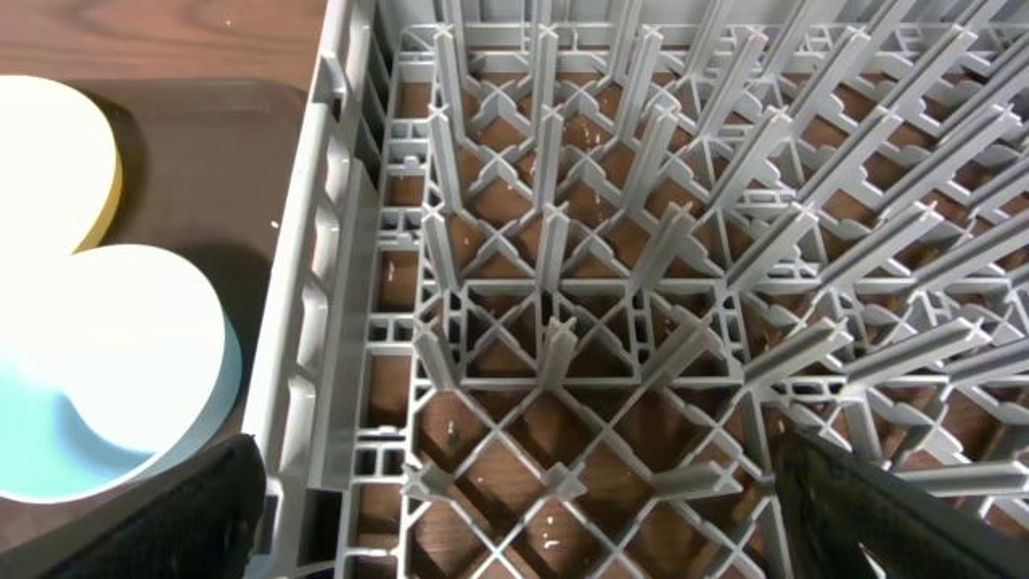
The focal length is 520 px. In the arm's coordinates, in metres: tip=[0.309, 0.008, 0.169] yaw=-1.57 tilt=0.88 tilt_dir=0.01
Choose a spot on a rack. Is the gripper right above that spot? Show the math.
Rack: pixel (547, 242)
Spot straight below the gripper: (512, 517)
Error right in the image ≈ 0.015 m
Error up in the image ≈ 0.113 m
Image right, in the arm's axes = (cos(yaw), sin(yaw)) = (cos(-1.57), sin(-1.57)) = (0.001, -1.000)
Image up, in the arm's axes = (-sin(yaw), cos(yaw)) = (1.000, 0.001)
Move = error right × image right + error up × image up = 0.015 × (0.001, -1.000) + 0.113 × (1.000, 0.001) = (0.113, -0.015) m
Target = tip + move = (0.309, 0.008) + (0.113, -0.015) = (0.422, -0.007) m
Distance to move = √(0.113² + (-0.015)²) = 0.114 m
Lined up (within 0.02 m)? 0.114 ≥ 0.02, so no
